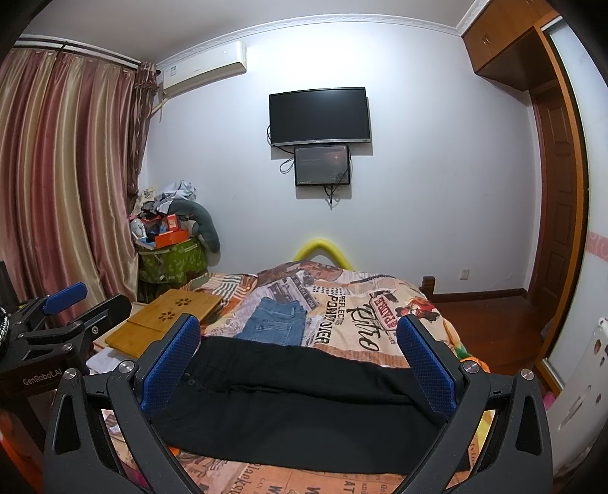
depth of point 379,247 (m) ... 1.7
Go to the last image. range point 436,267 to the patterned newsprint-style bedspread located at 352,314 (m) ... 1.3
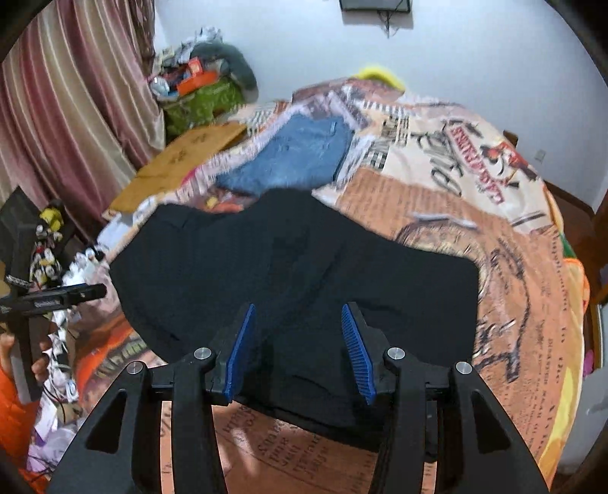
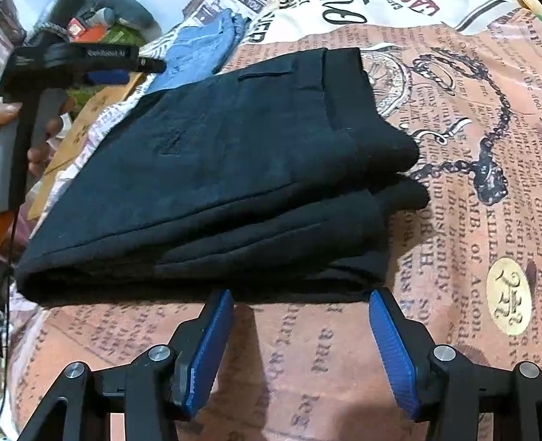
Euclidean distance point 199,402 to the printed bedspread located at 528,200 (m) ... 0.2
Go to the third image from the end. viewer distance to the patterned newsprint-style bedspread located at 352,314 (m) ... 0.8
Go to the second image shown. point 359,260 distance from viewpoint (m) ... 0.2
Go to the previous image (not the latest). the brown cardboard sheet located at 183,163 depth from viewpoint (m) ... 0.7
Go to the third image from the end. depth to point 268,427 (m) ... 0.3
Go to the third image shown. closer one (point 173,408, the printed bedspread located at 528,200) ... point 173,408
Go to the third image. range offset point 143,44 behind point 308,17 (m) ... 1.2
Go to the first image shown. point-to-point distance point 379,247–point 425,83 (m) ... 1.4
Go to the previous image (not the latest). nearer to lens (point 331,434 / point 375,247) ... point 331,434
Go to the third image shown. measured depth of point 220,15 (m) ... 0.5
